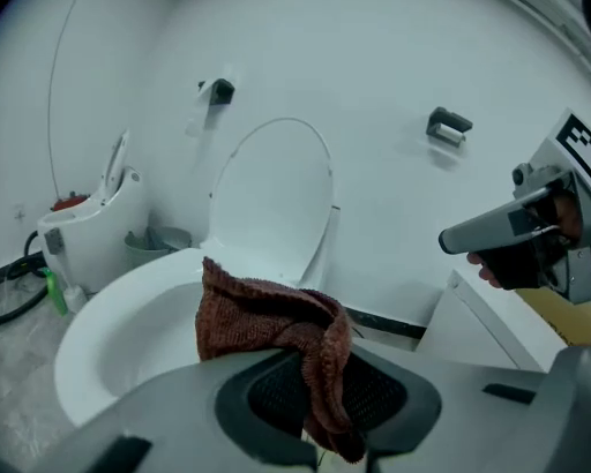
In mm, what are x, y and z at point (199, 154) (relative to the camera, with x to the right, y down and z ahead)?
(-568, -484, 937)

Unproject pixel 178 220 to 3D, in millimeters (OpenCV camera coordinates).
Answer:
(-788, -114, 1090)

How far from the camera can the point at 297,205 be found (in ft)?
1.522

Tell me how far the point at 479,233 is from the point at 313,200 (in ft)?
1.255

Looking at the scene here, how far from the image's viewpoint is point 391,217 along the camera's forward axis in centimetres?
71.3

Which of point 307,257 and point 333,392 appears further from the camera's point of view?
point 307,257

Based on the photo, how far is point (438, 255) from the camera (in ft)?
2.207

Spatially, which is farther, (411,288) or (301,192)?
(411,288)

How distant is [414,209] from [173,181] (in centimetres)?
139.8

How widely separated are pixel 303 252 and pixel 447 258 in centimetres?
75.3

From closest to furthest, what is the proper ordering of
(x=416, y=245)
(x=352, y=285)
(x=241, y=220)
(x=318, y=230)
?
(x=318, y=230) < (x=241, y=220) < (x=416, y=245) < (x=352, y=285)

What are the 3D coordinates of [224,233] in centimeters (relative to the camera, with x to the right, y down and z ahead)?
(-21.5, -1.1, 52.0)

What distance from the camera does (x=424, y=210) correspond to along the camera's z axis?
659 mm

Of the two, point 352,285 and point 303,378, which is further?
point 352,285

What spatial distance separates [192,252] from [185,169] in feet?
2.696

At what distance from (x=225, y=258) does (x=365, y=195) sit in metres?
0.616

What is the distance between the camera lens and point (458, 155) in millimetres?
552

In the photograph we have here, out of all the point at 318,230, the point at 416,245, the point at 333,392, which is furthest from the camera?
the point at 416,245

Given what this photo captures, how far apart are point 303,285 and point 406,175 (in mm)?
647

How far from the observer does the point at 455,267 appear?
65.0 cm

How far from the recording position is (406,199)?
26.60 inches

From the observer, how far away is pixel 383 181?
0.693 metres

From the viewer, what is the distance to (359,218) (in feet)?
2.492
